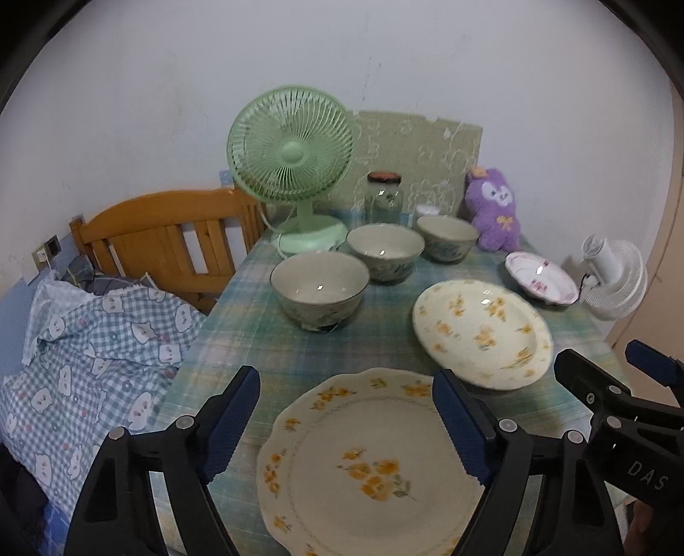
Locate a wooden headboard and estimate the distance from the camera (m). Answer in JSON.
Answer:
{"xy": [162, 240], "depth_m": 0.692}

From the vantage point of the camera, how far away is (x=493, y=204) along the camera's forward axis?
50.7 centimetres

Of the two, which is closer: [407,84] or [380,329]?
[380,329]

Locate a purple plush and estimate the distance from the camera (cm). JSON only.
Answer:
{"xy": [493, 210], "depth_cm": 50.8}

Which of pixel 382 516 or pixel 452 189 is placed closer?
pixel 382 516

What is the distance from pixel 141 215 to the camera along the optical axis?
63.0 cm

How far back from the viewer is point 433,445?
0.216m

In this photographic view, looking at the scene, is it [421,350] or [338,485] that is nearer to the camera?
[338,485]

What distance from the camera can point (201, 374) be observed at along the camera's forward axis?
0.943 ft

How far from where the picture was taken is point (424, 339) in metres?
0.294

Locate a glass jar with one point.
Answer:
(384, 197)

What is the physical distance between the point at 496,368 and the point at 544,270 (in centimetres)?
33.8

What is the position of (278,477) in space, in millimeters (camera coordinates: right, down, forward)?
(-57, 152, 181)

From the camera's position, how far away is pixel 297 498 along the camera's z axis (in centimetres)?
17.2

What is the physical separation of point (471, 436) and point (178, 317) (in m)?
0.851

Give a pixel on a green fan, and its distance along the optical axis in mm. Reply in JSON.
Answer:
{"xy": [295, 158], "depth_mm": 362}

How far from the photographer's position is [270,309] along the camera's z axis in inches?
15.17

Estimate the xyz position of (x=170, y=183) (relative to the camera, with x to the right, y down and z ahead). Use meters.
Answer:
(-0.517, -0.341, 0.598)

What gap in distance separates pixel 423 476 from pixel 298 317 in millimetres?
224

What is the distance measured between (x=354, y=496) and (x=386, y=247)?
382mm

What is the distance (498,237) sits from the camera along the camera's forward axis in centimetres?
51.2
